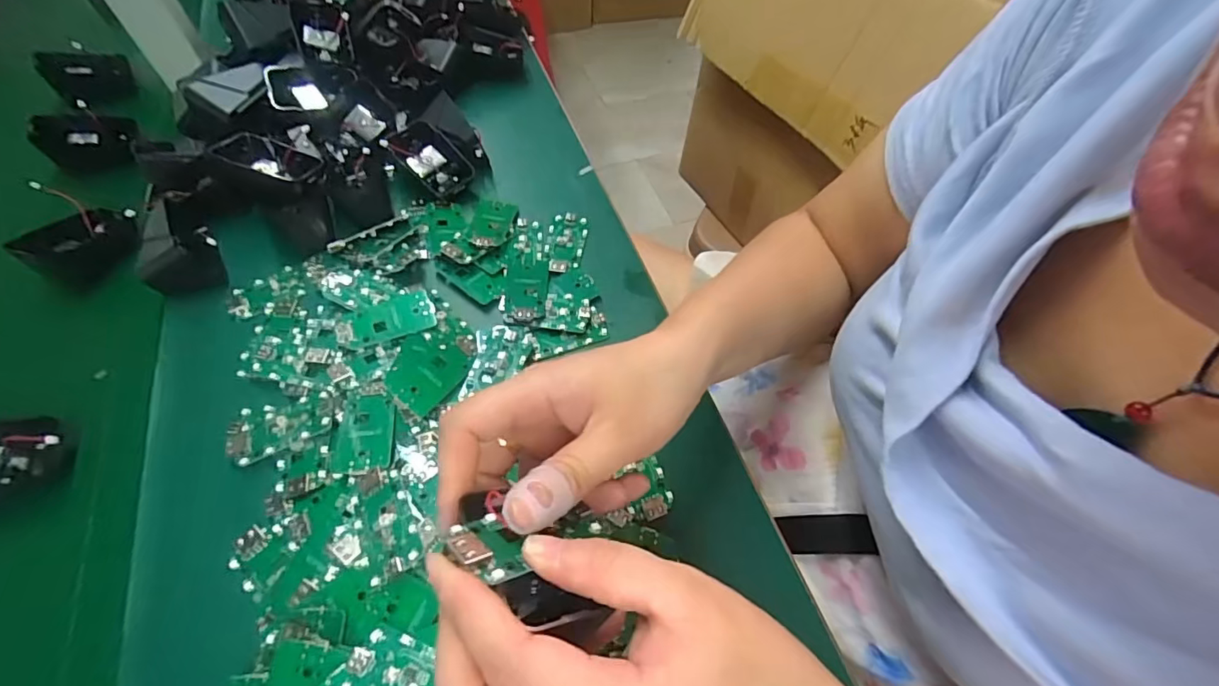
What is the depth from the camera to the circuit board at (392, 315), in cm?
36.1
